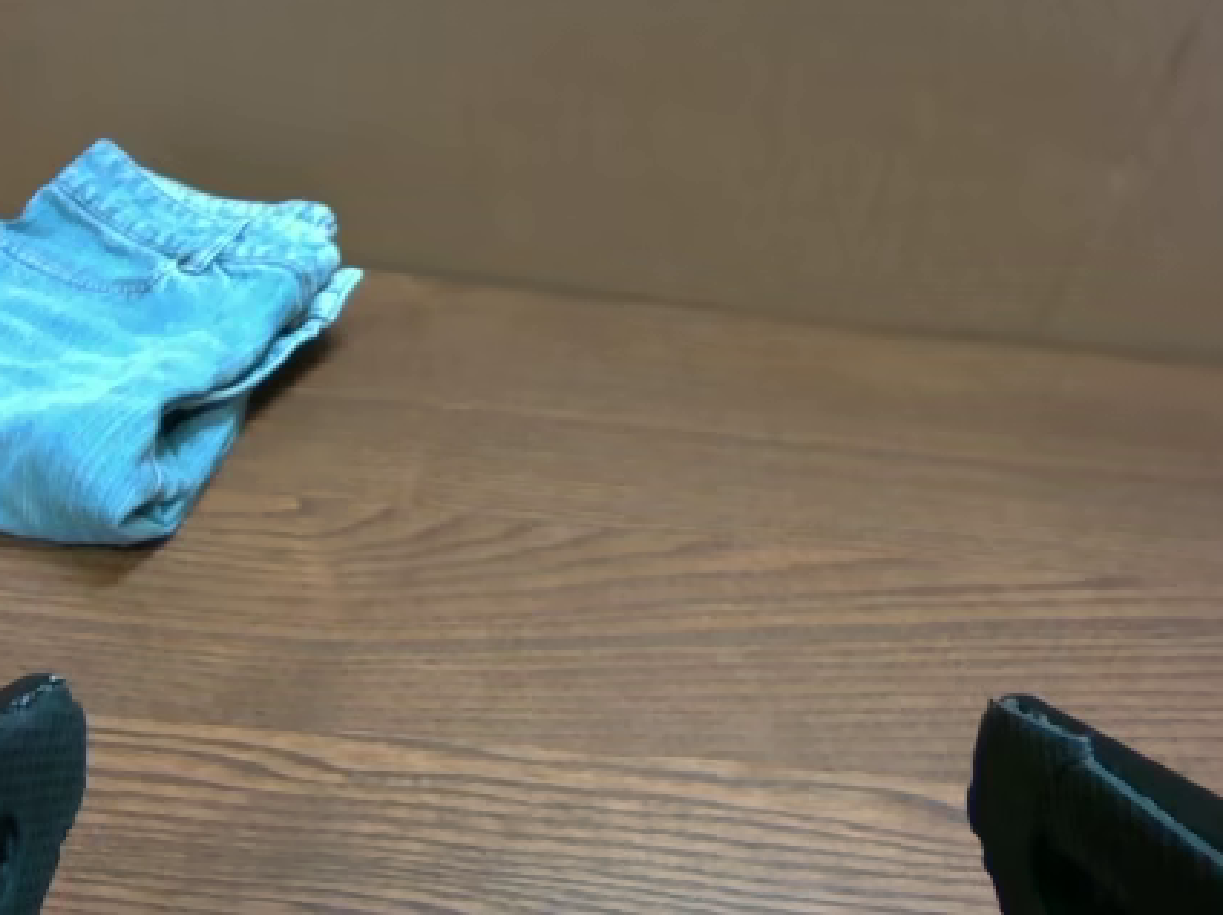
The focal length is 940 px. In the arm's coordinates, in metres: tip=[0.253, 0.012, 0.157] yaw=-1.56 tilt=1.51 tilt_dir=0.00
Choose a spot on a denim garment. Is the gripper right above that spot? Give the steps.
Denim garment: at (10, 398)
Spot straight below the gripper: below the image
Gap right in the image ~ -0.197 m
Gap up in the image ~ 0.261 m
Image right, in the arm's axes = (cos(yaw), sin(yaw)) = (cos(-1.56), sin(-1.56)) = (0.011, -1.000)
Image up, in the arm's axes = (-sin(yaw), cos(yaw)) = (1.000, 0.011)
Move = gap right * image right + gap up * image up = -0.197 * (0.011, -1.000) + 0.261 * (1.000, 0.011) = (0.259, 0.200) m
Target = tip + move = (0.253, 0.012) + (0.259, 0.200) = (0.512, 0.212) m
Length of the move = sqrt(0.259**2 + 0.200**2) = 0.327 m
Lined up (within 0.02 m)? 0.327 >= 0.02, so no
